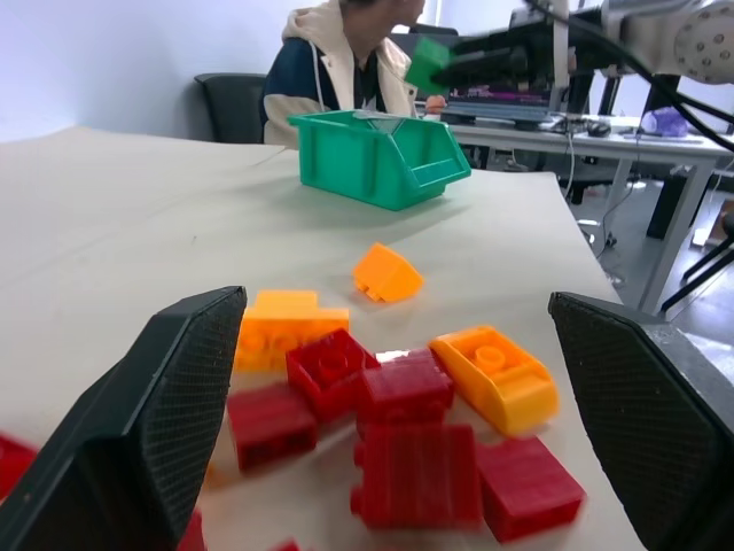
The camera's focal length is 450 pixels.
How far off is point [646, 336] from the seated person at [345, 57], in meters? approx. 1.009 meters
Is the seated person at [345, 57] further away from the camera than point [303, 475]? yes
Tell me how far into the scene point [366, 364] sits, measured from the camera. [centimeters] approx. 21.2 centimeters
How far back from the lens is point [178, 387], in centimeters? approx. 6.7 centimeters
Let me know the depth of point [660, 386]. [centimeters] approx. 6.6 centimeters
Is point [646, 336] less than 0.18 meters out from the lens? yes
